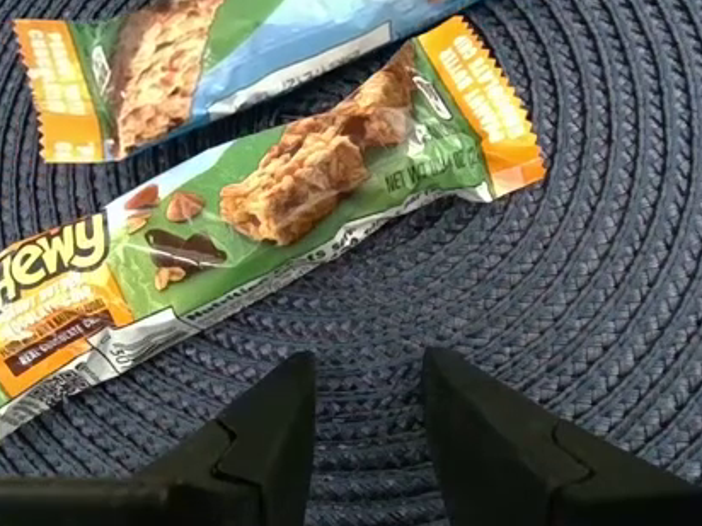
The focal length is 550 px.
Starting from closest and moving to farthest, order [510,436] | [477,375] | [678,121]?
[510,436], [477,375], [678,121]

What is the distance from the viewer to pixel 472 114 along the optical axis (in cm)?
11.5

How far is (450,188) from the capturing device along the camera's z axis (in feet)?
0.373

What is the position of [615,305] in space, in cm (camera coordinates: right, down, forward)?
(5.1, 0.8, 10.8)

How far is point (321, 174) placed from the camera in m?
0.106

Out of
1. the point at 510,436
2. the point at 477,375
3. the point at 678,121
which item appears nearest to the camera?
the point at 510,436

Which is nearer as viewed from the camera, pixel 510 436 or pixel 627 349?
pixel 510 436

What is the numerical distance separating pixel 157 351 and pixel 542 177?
0.287 ft

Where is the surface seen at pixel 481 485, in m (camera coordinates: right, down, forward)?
(0.018, 0.031, 0.077)

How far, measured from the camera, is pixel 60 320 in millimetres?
105

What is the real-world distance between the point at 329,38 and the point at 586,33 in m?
0.057

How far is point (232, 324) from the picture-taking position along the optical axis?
115 millimetres

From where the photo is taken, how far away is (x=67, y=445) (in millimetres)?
110

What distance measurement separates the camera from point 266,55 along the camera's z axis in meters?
0.118

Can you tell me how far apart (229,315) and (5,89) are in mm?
88

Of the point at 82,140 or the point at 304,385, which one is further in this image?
the point at 82,140

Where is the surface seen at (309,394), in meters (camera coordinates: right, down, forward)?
(-0.007, 0.021, 0.088)

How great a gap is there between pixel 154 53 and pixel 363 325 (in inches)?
3.01

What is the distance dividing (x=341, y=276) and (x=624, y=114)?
0.068 m

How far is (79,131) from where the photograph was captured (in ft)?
0.396

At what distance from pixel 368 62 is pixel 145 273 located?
0.069 metres

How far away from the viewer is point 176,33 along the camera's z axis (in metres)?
0.122
